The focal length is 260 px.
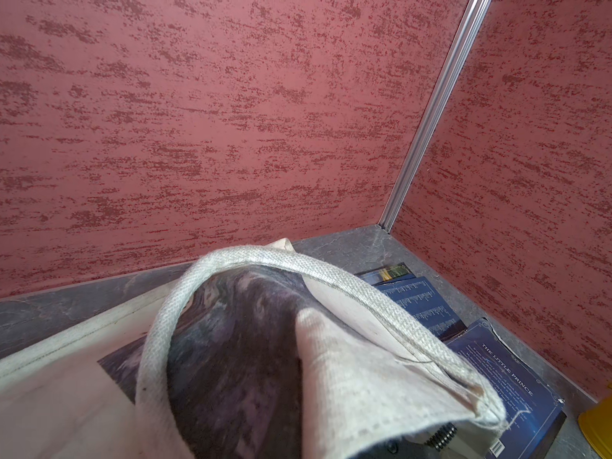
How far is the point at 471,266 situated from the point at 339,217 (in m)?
0.381

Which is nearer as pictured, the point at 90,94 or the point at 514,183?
the point at 90,94

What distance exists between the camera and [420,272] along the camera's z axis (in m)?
0.691

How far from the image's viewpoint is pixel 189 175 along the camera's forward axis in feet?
1.494

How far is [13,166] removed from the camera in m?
0.327

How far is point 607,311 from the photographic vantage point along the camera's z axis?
1.704 ft

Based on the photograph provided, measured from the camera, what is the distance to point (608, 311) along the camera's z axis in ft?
1.701

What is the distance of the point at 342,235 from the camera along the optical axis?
0.748 meters

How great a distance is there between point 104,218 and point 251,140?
0.274m

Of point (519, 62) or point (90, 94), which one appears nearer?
point (90, 94)

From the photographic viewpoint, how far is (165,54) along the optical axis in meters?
0.347

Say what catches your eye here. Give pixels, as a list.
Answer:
- canvas (357, 378)

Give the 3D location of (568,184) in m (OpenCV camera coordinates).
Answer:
(0.548, -0.088, 0.539)

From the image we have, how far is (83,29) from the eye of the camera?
0.972ft

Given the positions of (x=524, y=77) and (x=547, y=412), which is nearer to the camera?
(x=547, y=412)

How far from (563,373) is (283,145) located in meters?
0.784

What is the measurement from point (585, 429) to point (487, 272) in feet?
1.069

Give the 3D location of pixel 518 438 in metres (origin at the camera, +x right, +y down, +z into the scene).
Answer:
(0.276, 0.254, 0.338)
